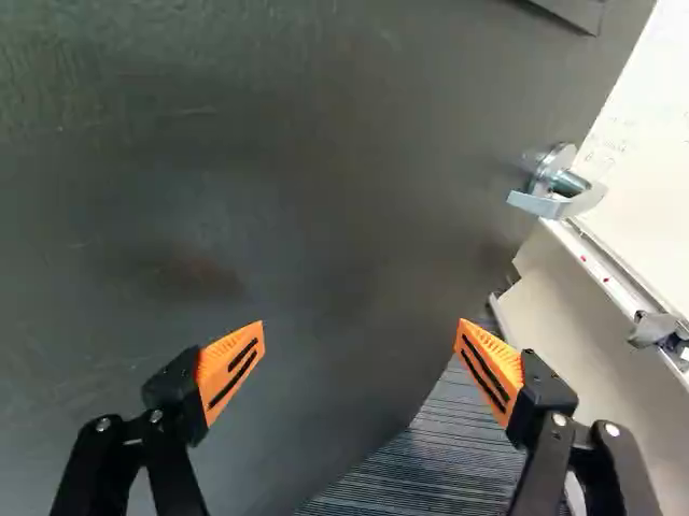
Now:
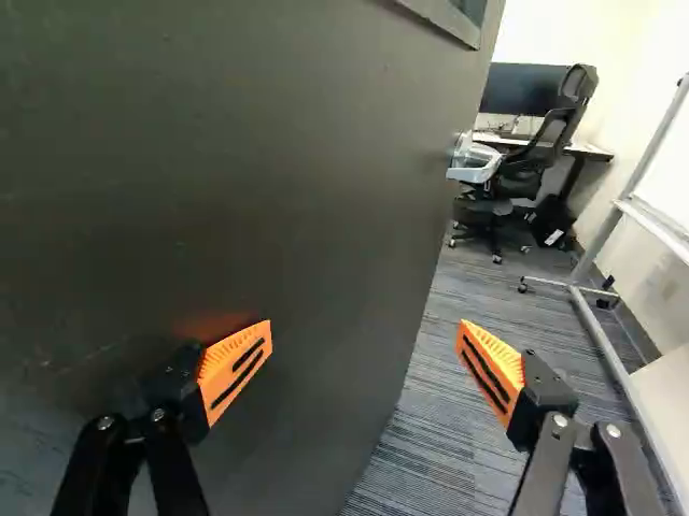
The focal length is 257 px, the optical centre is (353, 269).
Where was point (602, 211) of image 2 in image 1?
hidden
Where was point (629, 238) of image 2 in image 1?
hidden
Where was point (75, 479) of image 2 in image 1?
on the gripper
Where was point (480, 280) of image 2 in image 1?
hidden
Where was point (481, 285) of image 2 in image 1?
hidden
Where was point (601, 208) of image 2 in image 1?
hidden
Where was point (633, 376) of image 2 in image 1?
[500, 299]
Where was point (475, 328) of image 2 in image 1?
on the gripper
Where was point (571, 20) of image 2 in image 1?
out of view
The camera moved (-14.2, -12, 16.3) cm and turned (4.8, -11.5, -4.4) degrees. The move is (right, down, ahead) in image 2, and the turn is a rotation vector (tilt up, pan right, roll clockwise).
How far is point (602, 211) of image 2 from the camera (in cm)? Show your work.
Same point in image 1: hidden, so can't triangulate
Estimated depth ~ 192.4 cm
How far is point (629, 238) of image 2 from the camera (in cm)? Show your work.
Same point in image 1: hidden, so can't triangulate
Estimated depth ~ 158.8 cm
